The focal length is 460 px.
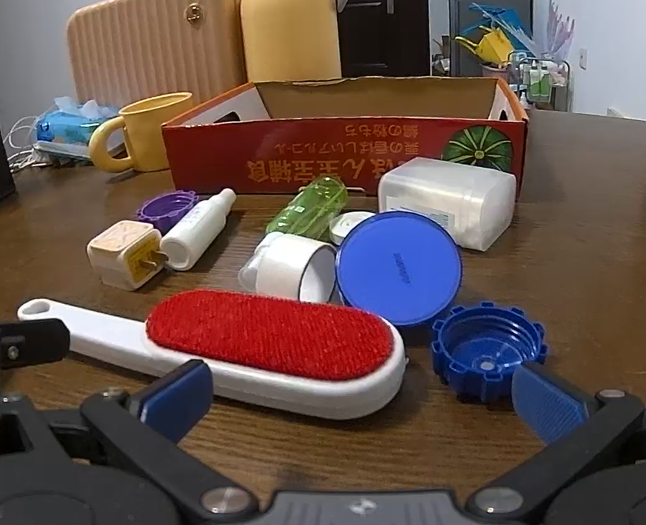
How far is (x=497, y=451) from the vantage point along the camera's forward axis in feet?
0.556

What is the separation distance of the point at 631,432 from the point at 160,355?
19.1cm

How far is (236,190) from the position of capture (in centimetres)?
42.5

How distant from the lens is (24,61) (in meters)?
2.990

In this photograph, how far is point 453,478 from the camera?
0.162 metres

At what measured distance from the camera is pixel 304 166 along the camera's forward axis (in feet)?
1.290

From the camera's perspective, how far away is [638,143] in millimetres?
499

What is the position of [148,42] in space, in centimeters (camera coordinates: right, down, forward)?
(-26.7, -32.5, 60.6)

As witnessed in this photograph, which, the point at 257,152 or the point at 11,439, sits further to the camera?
the point at 257,152

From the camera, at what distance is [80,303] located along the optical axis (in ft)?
0.967

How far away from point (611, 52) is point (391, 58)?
132.38 inches

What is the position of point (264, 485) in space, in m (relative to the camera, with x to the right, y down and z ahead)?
(-0.024, 0.088, 0.169)

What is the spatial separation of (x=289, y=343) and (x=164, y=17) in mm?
590

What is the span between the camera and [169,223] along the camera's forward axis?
35.5 cm

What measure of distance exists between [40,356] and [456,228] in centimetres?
25.2

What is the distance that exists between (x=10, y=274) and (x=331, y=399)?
12.95 inches

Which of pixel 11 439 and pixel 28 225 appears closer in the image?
pixel 11 439

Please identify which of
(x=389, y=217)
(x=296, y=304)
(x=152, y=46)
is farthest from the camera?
(x=152, y=46)

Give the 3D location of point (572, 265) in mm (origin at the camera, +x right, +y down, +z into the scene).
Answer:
(164, 3, 277)

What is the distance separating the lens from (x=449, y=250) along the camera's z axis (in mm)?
240

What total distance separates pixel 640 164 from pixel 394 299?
15.92 inches

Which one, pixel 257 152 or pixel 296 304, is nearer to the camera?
pixel 296 304

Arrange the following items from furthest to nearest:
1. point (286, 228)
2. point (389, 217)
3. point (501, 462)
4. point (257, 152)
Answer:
1. point (257, 152)
2. point (286, 228)
3. point (389, 217)
4. point (501, 462)
